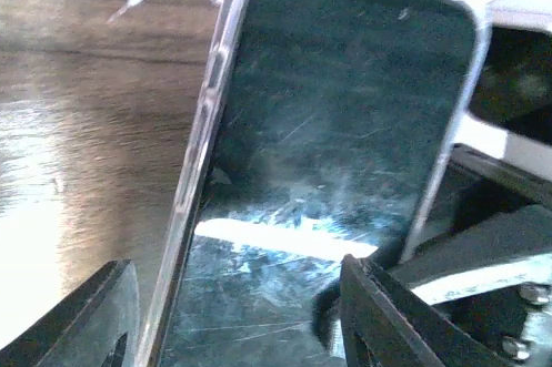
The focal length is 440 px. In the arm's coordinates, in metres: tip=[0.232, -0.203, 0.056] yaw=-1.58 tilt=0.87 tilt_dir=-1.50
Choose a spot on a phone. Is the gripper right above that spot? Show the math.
Phone: at (349, 50)
Going straight down, the gripper lands at: (173, 245)
Gap right in the picture: about 0.041 m
Gap up in the picture: about 0.045 m
Picture right, in the arm's axes = (cos(yaw), sin(yaw)) = (cos(-1.58), sin(-1.58)) = (-0.009, -1.000)
Picture up, in the arm's axes = (-sin(yaw), cos(yaw)) = (1.000, -0.009)
Move = gap right * picture right + gap up * picture up = 0.041 * (-0.009, -1.000) + 0.045 * (1.000, -0.009) = (0.045, -0.041) m
Goal = tip + move = (0.232, -0.203) + (0.045, -0.041) = (0.277, -0.244) m
Distance to move = sqrt(0.045^2 + (-0.041)^2) = 0.061 m
Lined up (within 0.02 m)? 0.061 >= 0.02, so no
